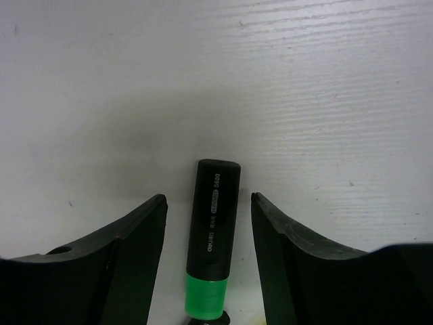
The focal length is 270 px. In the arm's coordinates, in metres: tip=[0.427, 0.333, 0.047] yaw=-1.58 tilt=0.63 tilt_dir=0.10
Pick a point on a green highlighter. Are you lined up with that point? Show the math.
Green highlighter: pixel (213, 231)
Going straight down, the gripper lands at: (208, 199)
Gap right in the image ~ 0.003 m
Gap up in the image ~ -0.017 m
Image right, in the arm's axes = (cos(yaw), sin(yaw)) = (cos(-1.58), sin(-1.58)) = (-0.009, -1.000)
Image up, in the arm's axes = (-sin(yaw), cos(yaw)) = (1.000, -0.009)
Move = gap right * image right + gap up * image up = 0.003 * (-0.009, -1.000) + (-0.017) * (1.000, -0.009) = (-0.017, -0.003) m
New position = tip + move = (0.427, 0.333) + (-0.017, -0.003) = (0.410, 0.330) m
Length of the move = sqrt((-0.017)**2 + (-0.003)**2) = 0.017 m
Lined up (within 0.02 m)? 0.017 < 0.02, so yes
